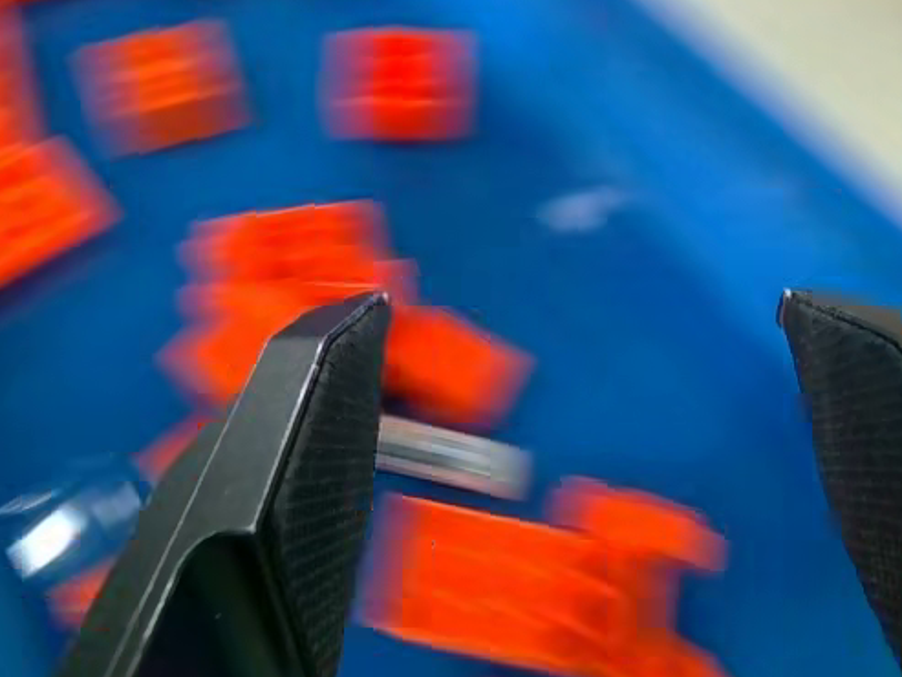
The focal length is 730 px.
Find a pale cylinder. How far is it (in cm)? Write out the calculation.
Position in the image: (451, 458)
Edges: (447, 485), (459, 433)
Size in the image = √((459 − 447)² + (485 − 433)²) = 53 px
Actual size ≈ 1.2 cm
Depth = focal length × actual size / size in the image = 730 × 1.2 / 53 = 16.5 cm
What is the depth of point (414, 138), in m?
0.213
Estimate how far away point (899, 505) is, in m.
0.072
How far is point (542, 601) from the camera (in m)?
0.139
